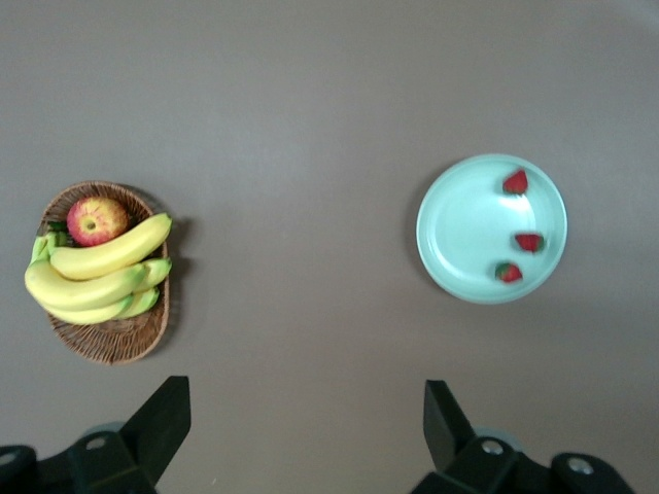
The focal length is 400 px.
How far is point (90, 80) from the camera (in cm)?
58.4
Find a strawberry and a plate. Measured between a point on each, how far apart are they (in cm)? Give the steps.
Strawberry: at (516, 184), depth ≈ 52.4 cm
Plate: at (470, 221), depth ≈ 55.9 cm
Difference in the image plane ≈ 6.8 cm
Depth difference = 55.9 - 52.4 = 3.5 cm
Distance = √(difference in the image plane² + depth difference²) = √(6.8² + 3.5²) = 7.6 cm
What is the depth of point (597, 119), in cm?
52.7
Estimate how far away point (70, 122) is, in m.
0.596
